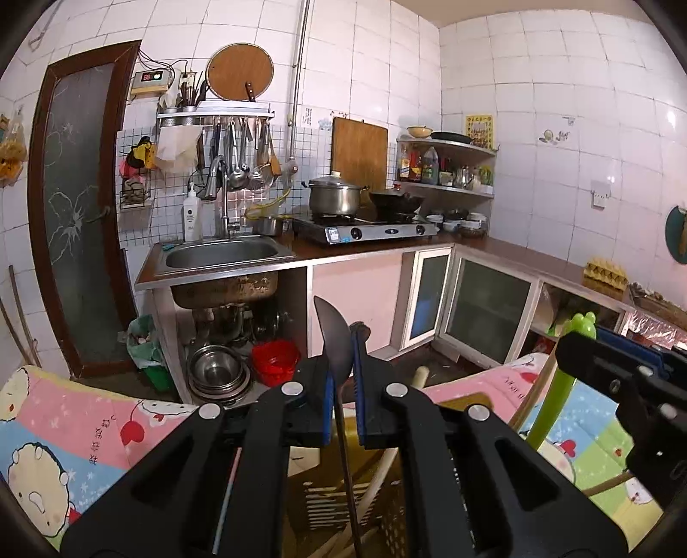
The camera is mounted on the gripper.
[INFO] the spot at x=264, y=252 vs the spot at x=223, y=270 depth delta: 24.1 cm
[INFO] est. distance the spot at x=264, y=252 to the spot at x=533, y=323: 136.1 cm
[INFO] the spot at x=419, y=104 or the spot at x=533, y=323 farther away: The spot at x=419, y=104
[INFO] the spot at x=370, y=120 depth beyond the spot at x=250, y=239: 35.9 cm
